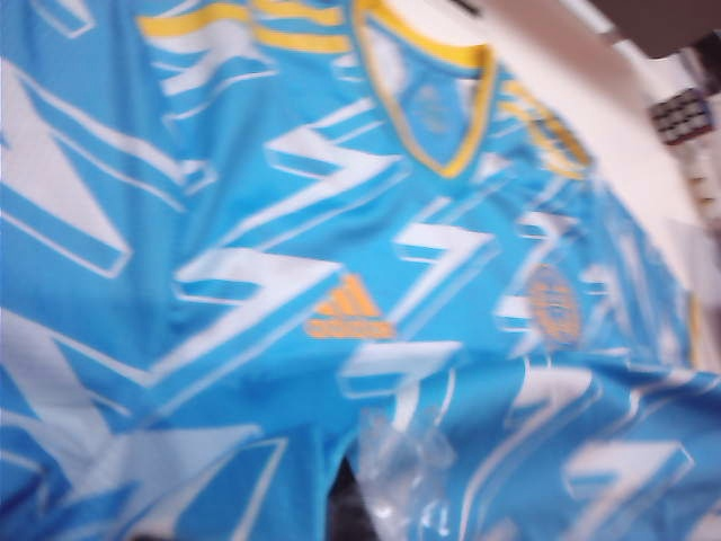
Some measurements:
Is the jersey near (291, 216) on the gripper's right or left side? left
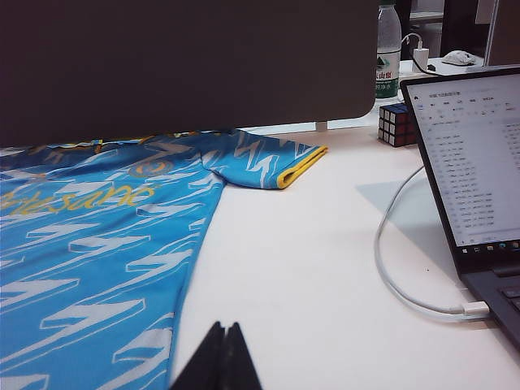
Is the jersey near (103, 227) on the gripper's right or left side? left
